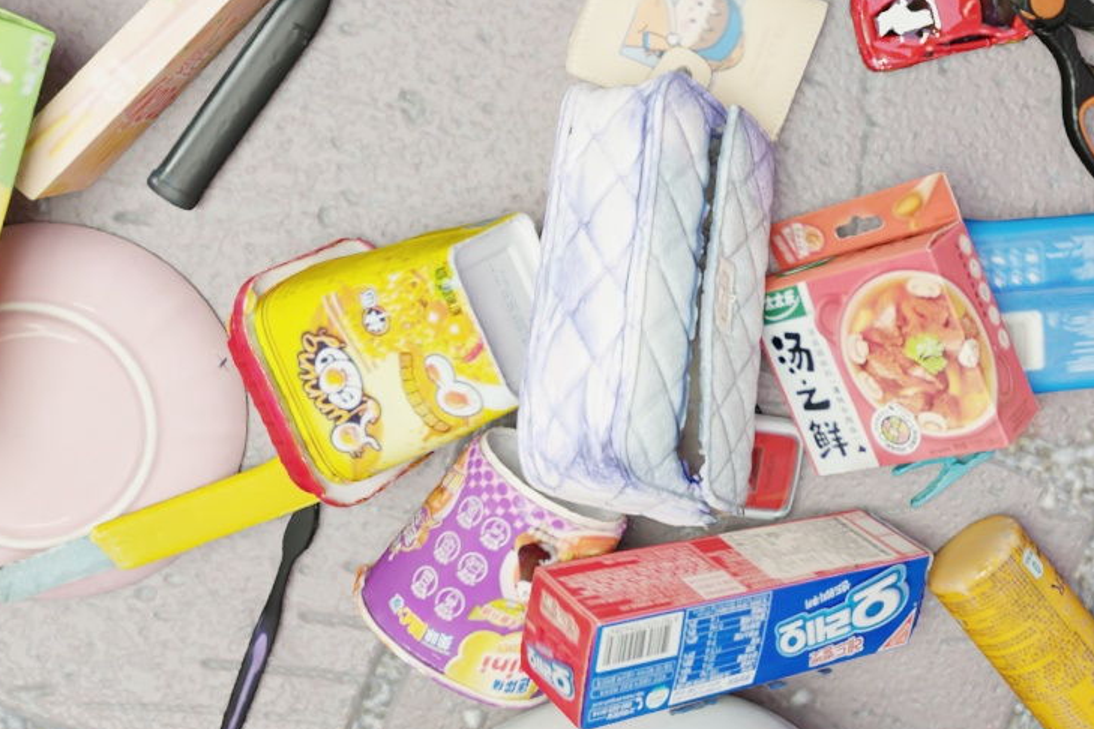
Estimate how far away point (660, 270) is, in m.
0.590
